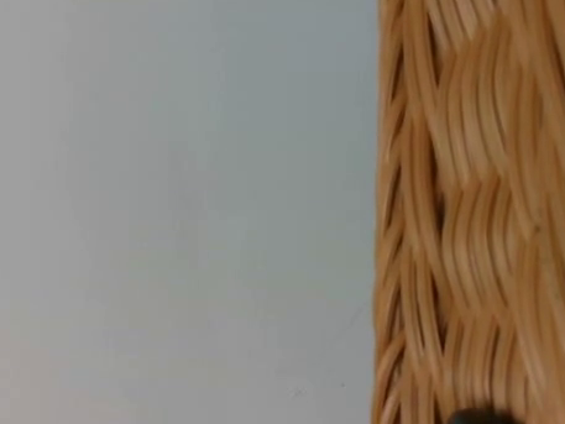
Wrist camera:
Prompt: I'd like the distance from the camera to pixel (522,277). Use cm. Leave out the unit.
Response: 10.3

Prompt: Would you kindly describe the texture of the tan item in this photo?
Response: It has a woven texture, with groups of thin, curved strands passing over and under each other.

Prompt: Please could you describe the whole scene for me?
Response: A tan, woven wicker item, which looks like part of a basket, runs down the right side of the photo. The rest of the view is a plain, pale grey surface with a few faint marks near the bottom. A small dark shape is partly visible at the bottom edge, in front of the wicker.

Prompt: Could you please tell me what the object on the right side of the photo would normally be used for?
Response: Most likely holding or storing things.

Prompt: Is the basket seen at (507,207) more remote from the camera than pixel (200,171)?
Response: No

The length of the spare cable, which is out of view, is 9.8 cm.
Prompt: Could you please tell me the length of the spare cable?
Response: The spare cable is 9.8 cm long.

